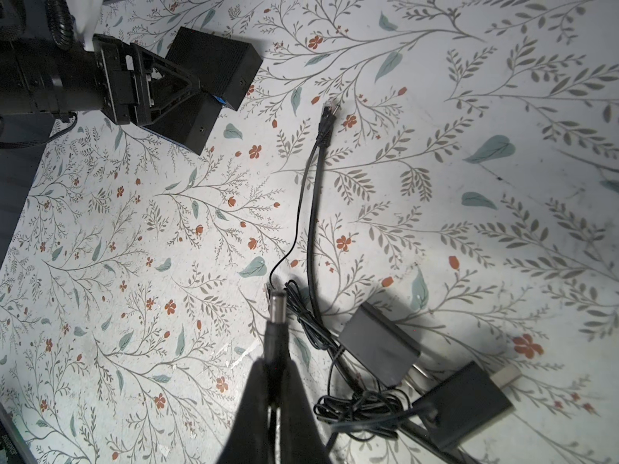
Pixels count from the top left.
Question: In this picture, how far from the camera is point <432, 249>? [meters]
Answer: approx. 0.224 m

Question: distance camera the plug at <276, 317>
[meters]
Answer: approx. 0.085 m

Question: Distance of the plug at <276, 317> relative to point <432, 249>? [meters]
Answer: approx. 0.176 m

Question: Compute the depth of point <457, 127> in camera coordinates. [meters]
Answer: approx. 0.233 m

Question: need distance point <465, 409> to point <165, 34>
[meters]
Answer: approx. 0.560 m

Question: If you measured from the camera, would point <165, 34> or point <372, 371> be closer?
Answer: point <372, 371>

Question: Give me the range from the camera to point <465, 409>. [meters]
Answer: approx. 0.176 m

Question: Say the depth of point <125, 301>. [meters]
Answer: approx. 0.319 m

